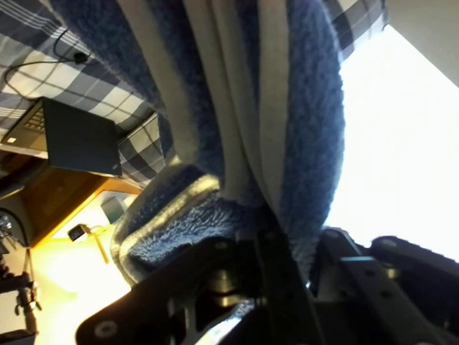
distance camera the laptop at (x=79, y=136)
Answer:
121.5 centimeters
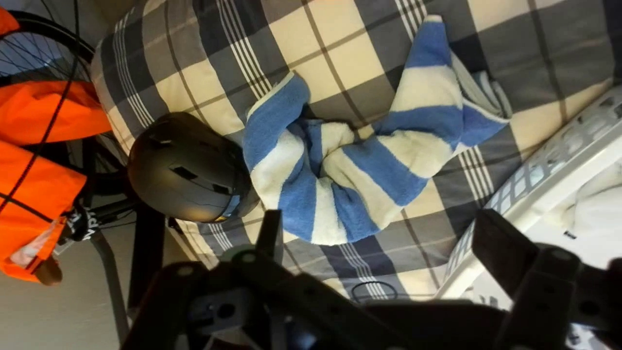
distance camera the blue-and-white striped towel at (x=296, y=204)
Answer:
62.1 centimeters
